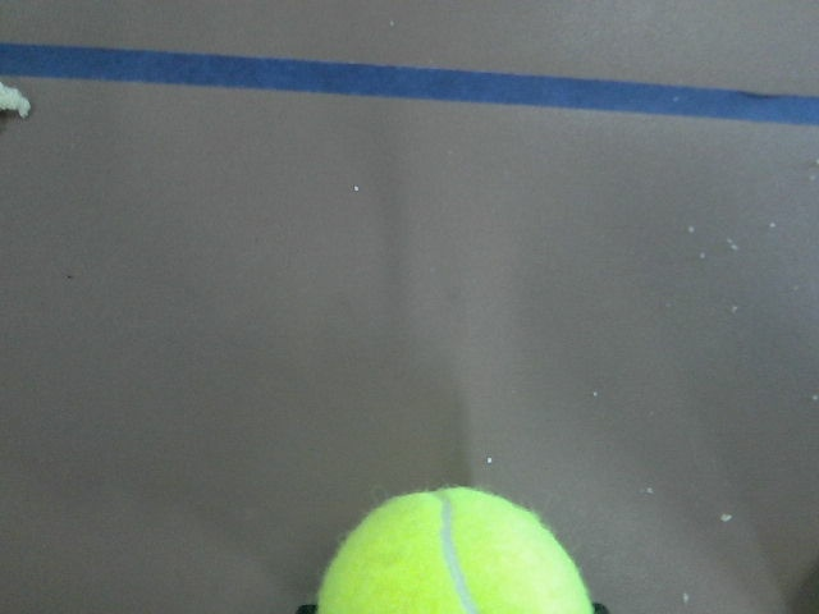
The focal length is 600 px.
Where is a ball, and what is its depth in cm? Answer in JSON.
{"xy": [448, 550], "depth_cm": 14.1}
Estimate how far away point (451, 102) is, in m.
0.22
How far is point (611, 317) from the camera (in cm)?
21.9
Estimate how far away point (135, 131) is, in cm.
20.9
